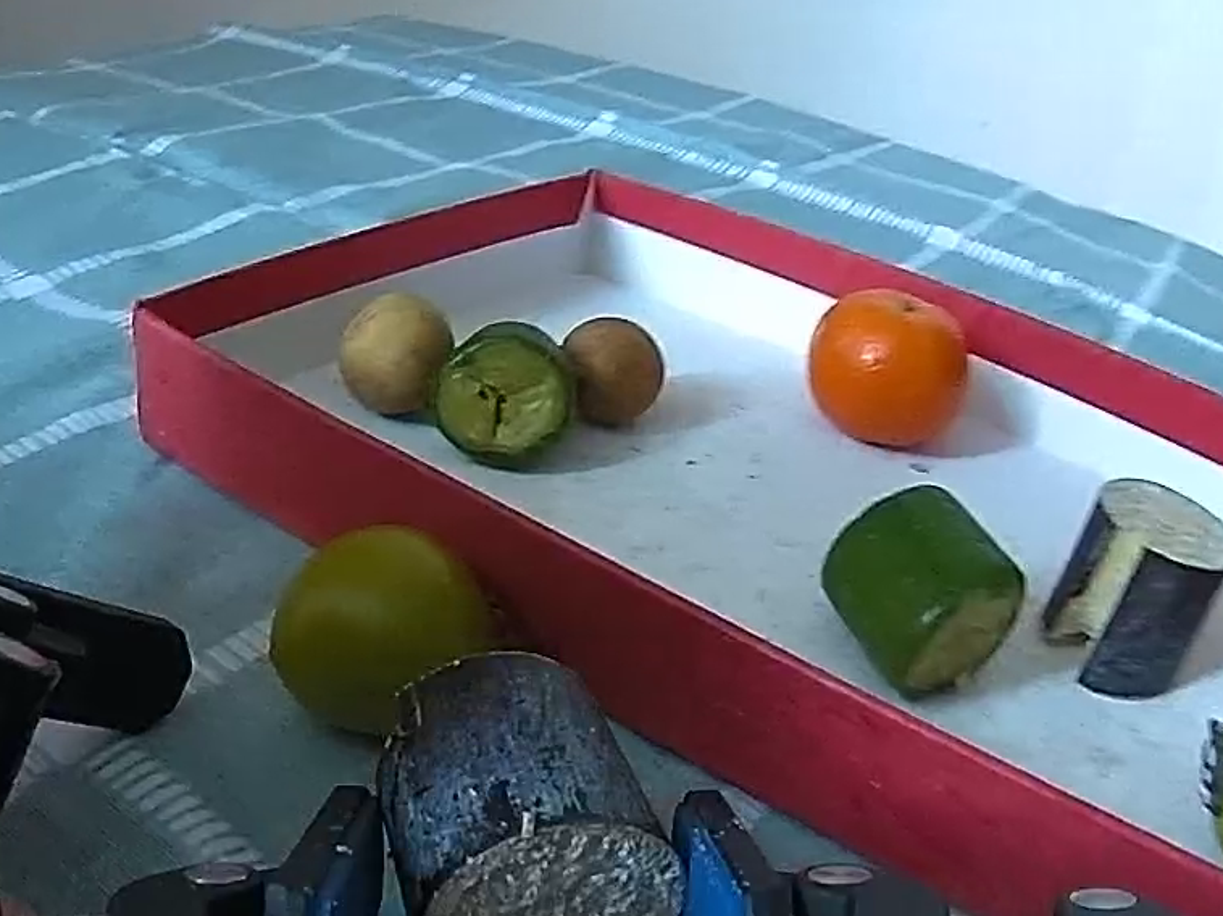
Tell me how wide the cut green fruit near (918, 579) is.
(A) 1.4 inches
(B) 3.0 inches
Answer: A
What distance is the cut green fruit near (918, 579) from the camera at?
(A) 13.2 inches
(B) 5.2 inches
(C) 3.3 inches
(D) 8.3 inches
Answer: D
